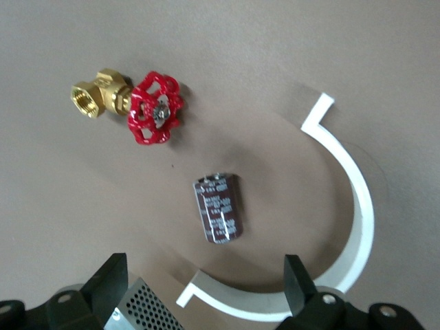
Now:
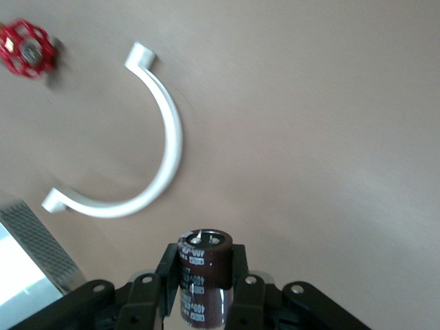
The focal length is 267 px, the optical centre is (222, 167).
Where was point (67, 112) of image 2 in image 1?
[196, 179]
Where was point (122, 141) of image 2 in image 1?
[273, 219]
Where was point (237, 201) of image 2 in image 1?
out of view
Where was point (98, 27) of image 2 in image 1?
[242, 64]
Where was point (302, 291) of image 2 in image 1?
on the gripper
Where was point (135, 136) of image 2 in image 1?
[294, 212]
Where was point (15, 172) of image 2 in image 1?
[132, 247]
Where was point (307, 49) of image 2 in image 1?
out of view
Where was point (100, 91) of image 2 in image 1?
[244, 153]
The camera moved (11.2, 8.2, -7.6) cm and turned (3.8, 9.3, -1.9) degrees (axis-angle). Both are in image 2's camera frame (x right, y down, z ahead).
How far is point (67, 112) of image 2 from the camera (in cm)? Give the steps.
Match in image 1: (196, 179)
Lens distortion: small
With the camera's turn undone = (196, 179) rotated by (-3.8, -9.3, 1.9) degrees = (150, 196)
Disparity in y = 196 - 112 = 84 px
Pixels from centre = 196 - 167 = 29 px
Depth = (focal length * move down - pixels from centre * move ahead) / disparity = (267 * 8.2 - 29 * (-7.6)) / 84 = (2189.4 - (-220.4)) / 84 = 2409.8 / 84 = 28.7 cm
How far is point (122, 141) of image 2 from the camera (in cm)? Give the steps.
Match in image 1: (273, 219)
Lens distortion: small
With the camera's turn undone = (273, 219) rotated by (-3.8, -9.3, 1.9) degrees = (227, 238)
Disparity in x = 227 - 122 = 105 px
Pixels from centre = 227 - 222 = 5 px
Depth = (focal length * move right - pixels from centre * move ahead) / disparity = (267 * 11.2 - 5 * (-7.6)) / 105 = (2990.4 - (-38)) / 105 = 3028.4 / 105 = 28.8 cm
